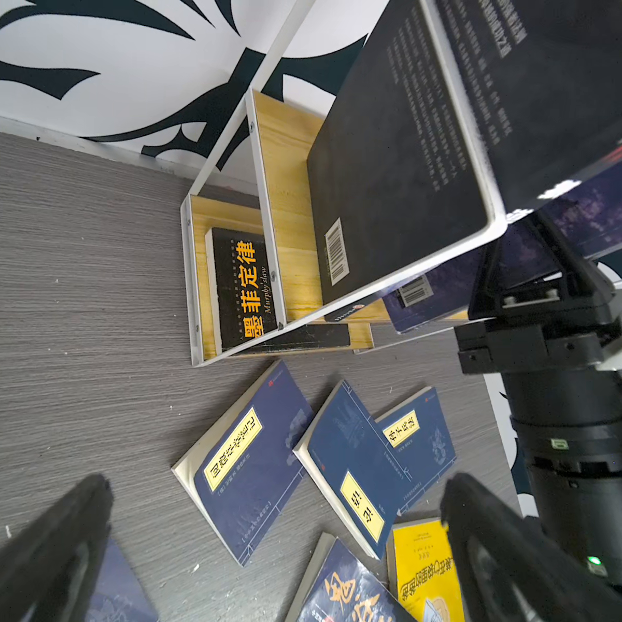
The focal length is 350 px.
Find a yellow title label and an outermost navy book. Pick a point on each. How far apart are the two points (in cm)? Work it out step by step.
Yellow title label: pixel (246, 430), depth ~ 42.2 cm
Outermost navy book: pixel (239, 471), depth ~ 40.4 cm
Difference in the image plane ~ 3.9 cm
Depth difference = 42.2 - 40.4 = 1.8 cm
Straight-line distance = sqrt(difference in the image plane**2 + depth difference**2) = sqrt(3.9**2 + 1.8**2) = 4.3 cm
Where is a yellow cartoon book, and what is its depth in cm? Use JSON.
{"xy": [426, 590], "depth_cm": 50.3}
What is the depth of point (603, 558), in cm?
18.0
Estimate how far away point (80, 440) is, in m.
0.339
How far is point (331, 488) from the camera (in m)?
0.452
